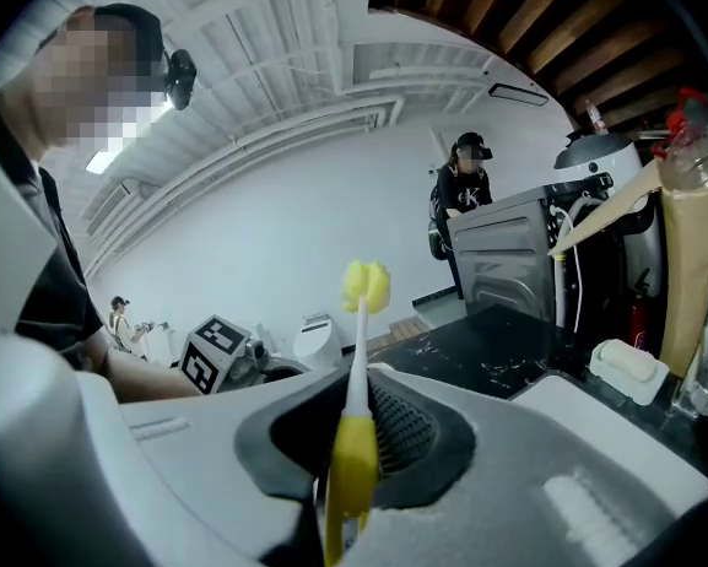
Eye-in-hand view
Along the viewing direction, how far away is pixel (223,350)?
18.2 cm.
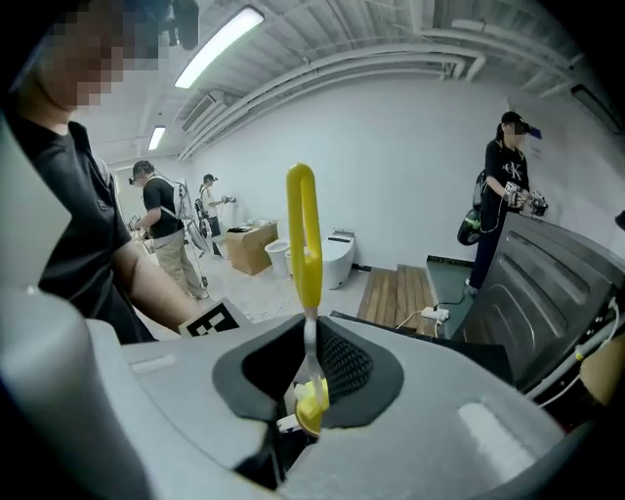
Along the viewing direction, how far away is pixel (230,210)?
305.6 cm.
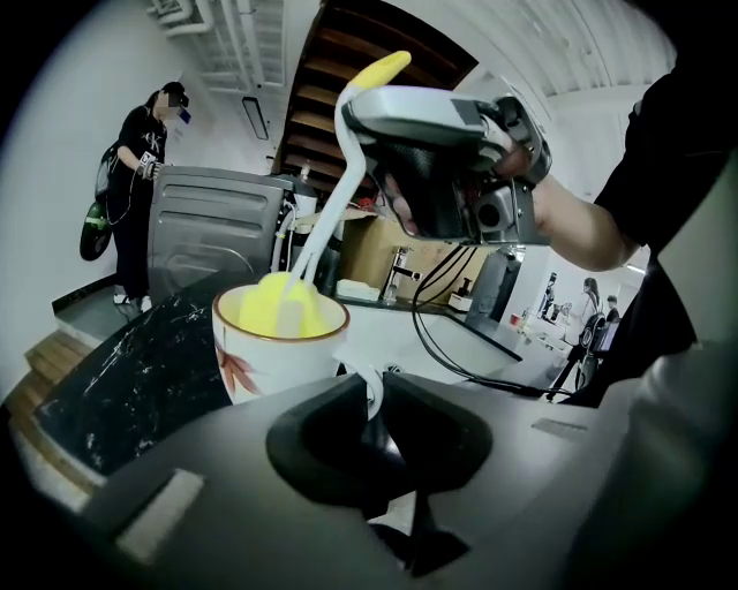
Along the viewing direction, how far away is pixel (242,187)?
43.3 cm.
